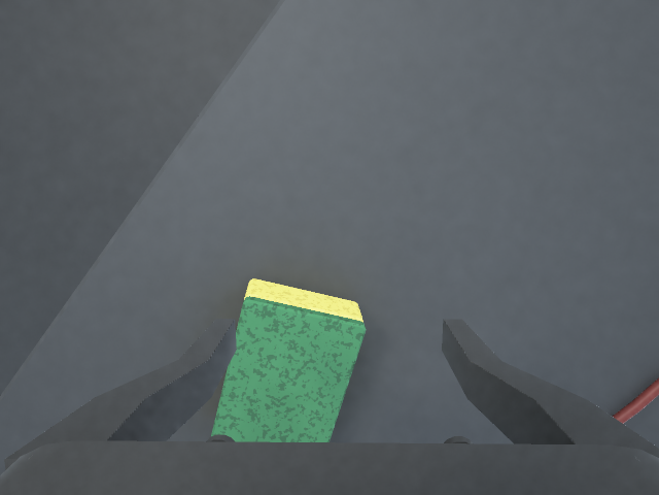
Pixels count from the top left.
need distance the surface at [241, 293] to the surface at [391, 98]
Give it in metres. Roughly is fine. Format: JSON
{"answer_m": 0.12}

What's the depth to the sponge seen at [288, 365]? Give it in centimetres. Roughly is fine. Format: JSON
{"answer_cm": 20}

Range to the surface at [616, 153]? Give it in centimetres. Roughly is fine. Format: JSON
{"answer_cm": 22}

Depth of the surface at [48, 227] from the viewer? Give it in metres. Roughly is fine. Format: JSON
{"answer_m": 1.06}

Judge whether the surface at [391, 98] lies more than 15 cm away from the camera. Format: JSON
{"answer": true}

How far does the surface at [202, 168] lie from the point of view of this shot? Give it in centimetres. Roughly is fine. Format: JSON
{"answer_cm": 20}

